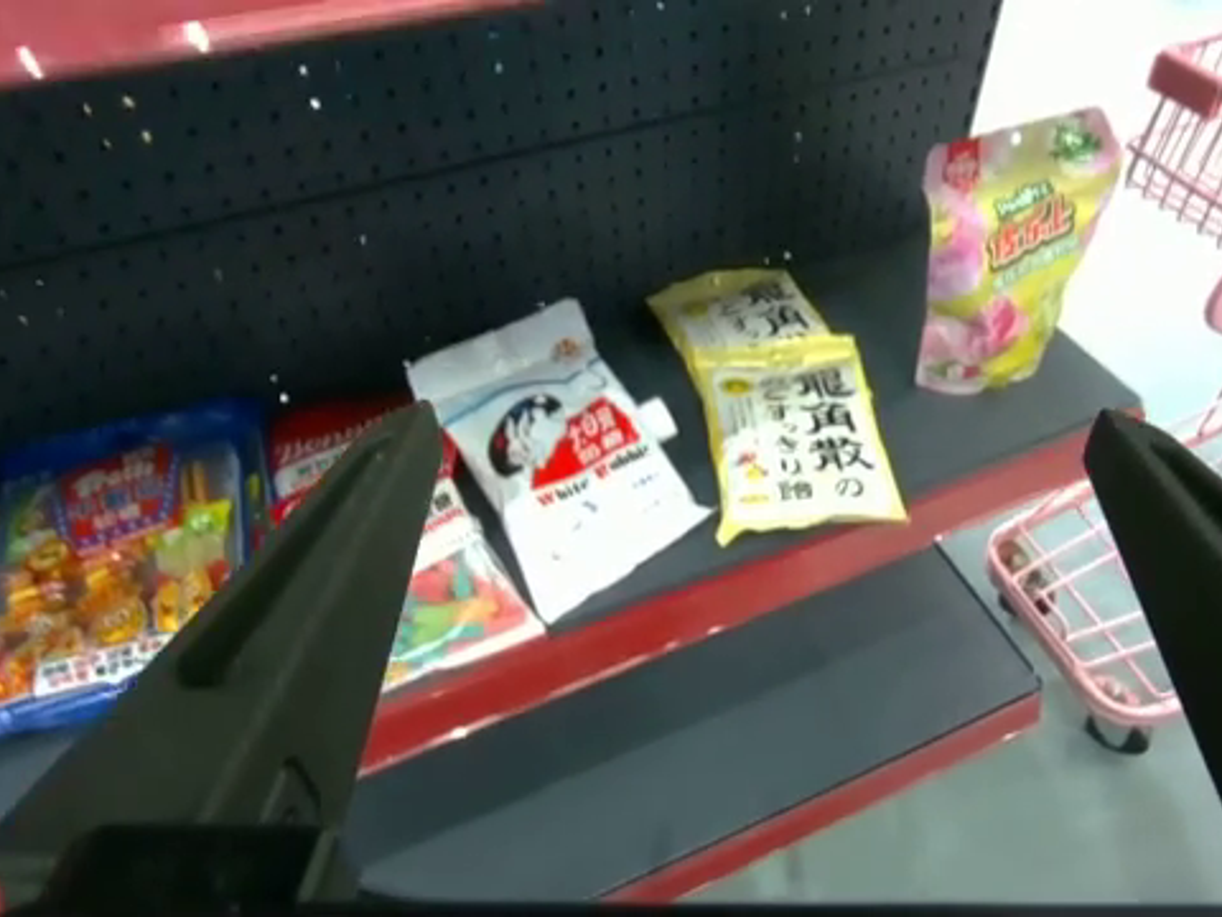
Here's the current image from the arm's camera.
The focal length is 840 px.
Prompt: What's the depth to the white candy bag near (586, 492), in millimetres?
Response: Approximately 560 mm

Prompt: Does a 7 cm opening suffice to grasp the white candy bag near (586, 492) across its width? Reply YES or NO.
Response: NO

